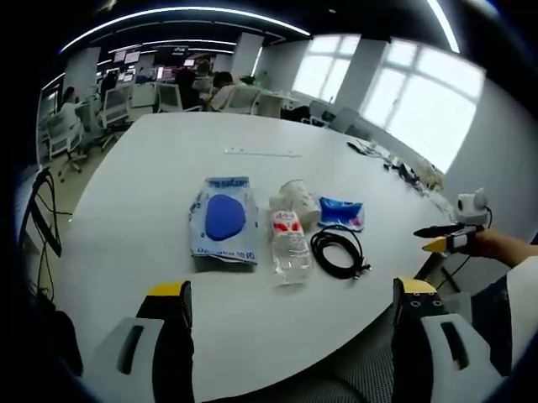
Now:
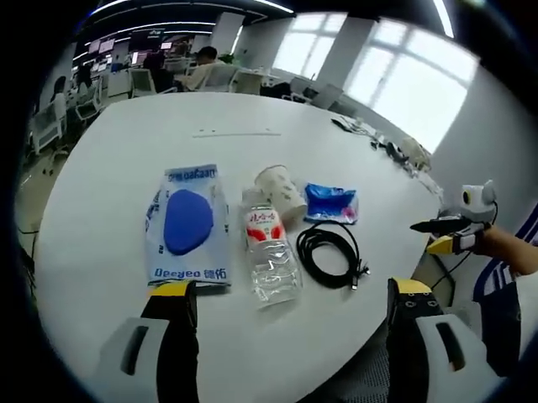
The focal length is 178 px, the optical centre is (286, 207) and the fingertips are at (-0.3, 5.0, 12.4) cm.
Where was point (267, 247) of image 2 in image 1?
[289, 238]
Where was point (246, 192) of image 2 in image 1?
[272, 199]
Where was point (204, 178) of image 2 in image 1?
[238, 186]
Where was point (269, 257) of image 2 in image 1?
[290, 246]
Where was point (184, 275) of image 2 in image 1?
[221, 253]
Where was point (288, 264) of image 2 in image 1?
[305, 253]
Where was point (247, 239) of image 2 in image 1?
[273, 232]
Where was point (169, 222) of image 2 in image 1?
[209, 217]
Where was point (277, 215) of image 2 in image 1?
[297, 216]
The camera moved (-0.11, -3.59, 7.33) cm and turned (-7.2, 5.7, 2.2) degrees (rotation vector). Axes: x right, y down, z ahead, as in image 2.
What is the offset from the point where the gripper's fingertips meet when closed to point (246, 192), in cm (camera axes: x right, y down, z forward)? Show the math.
In image 1: (272, 199)
Lens distortion: small
Corrected for the turn = (272, 199) rotated by (7.2, -5.7, -2.2) degrees = (253, 177)
Parallax in y = 177 - 192 = -15 px
Pixels from centre = 177 - 207 = -30 px
Depth = (focal length * move down - pixels from centre * move ahead) / parallax = (178 * (-3.59) - (-30) * 7.33) / (-15) = (-639.02 - (-219.9)) / (-15) = -419.12 / (-15) = 27.9 cm
Right of the camera = (x - centre x) * depth / focal length = (246 - 286) * 27.9 / 178 = -6.3 cm
Down from the camera = (y - centre y) * depth / focal length = (192 - 207) * 27.9 / 178 = -2.4 cm
Offset = (right, down, depth) - fingertips = (-6.3, -2.4, 27.9) - (-0.3, 5.0, 12.4) = (-6.0, -7.4, 15.5) cm
Is that point where the fingertips would close? no
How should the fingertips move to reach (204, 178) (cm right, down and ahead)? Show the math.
In image 1: (238, 186)
Lens distortion: too large to triangulate
Depth by eye ~ 28.8 cm
Right of the camera ~ -14.5 cm
Down from the camera ~ -5.1 cm
Offset = (right, down, depth) - fingertips = (-14.5, -5.1, 28.8) - (-0.3, 5.0, 12.4) = (-14.2, -10.1, 16.4) cm
Is that point where the fingertips would close? no
